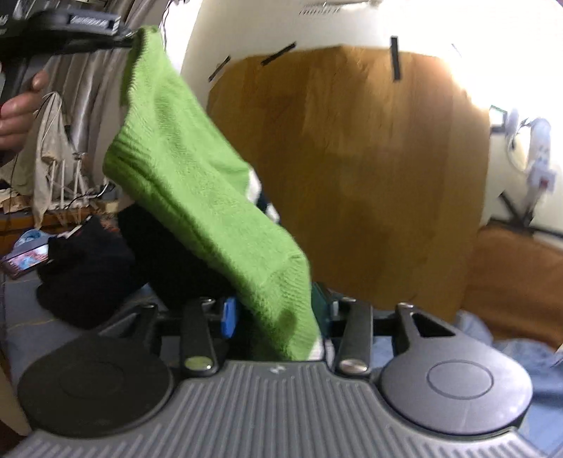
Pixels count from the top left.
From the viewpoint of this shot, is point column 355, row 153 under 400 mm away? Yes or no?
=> No.
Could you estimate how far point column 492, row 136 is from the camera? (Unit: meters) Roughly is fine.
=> 0.40 m.
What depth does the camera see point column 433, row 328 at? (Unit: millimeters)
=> 73 mm.
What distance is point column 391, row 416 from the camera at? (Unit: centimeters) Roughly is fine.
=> 4 cm.
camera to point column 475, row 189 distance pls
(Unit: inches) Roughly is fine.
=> 17 in.
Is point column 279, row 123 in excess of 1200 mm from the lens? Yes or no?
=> No.
